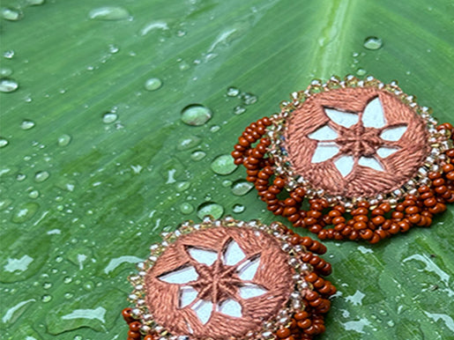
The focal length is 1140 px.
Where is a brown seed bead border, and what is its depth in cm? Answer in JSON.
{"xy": [343, 208], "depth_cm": 17.5}
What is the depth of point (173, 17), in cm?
20.9
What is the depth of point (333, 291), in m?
0.167
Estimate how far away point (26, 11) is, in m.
0.213
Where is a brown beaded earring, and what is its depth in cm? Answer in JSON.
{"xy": [353, 160], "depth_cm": 17.8}
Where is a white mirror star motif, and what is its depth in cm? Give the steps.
Location: (216, 281)
Endpoints: (159, 279), (256, 271)
Size in the image = √((256 − 159)² + (279 − 271)²) = 97 px
Actual size ≈ 1.4 cm
Depth = focal length × actual size / size in the image = 1140 × 1.4 / 97 = 16.5 cm
